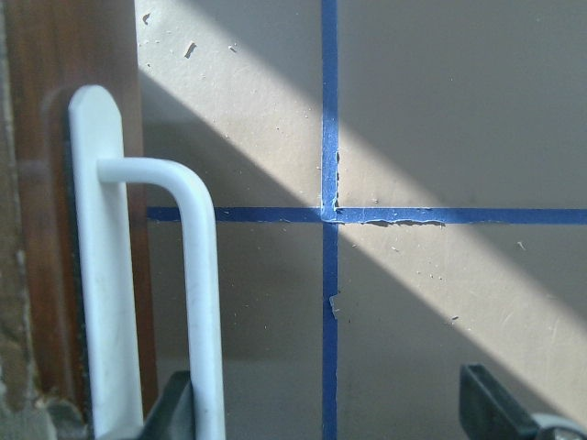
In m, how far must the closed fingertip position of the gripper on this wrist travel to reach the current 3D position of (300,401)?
0.15

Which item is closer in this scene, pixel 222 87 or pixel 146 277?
pixel 146 277

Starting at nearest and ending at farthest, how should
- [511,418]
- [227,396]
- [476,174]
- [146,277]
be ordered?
[511,418], [146,277], [476,174], [227,396]

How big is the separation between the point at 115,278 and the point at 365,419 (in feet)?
0.72

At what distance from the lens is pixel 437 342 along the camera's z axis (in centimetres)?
28.0

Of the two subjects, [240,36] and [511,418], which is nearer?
[511,418]

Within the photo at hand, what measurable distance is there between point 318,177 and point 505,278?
0.448ft

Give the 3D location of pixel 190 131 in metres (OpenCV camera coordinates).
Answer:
(-0.069, -0.059, 0.280)

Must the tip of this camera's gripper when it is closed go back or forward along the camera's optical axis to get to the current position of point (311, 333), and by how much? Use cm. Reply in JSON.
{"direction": "forward", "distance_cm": 12.6}

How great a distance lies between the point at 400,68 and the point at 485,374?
0.20 metres

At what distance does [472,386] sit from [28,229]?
13.9 centimetres

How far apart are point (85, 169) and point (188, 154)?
158 mm

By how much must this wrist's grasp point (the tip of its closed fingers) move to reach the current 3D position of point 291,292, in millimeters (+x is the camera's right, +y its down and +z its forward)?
(-15, -10, 124)

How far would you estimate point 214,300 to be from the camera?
0.431ft

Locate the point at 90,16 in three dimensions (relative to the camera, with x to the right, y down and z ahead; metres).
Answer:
(-0.068, -0.068, 0.140)

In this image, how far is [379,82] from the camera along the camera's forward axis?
0.27 m

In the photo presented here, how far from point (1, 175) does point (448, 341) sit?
0.26m

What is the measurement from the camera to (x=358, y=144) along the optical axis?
27.3cm

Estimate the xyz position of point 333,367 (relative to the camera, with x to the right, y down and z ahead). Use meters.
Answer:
(0.026, 0.098, 0.287)

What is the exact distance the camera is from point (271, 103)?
27.5cm

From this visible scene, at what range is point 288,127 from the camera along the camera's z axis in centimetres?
27.5

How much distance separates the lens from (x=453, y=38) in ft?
0.86

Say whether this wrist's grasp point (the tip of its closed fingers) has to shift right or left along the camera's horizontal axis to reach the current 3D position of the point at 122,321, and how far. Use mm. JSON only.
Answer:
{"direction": "left", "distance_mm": 68}

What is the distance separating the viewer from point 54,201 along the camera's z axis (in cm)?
12.2

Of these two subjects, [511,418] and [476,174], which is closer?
[511,418]

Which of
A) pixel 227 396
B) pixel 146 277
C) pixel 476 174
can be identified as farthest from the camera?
pixel 227 396

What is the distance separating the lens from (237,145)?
0.28 metres
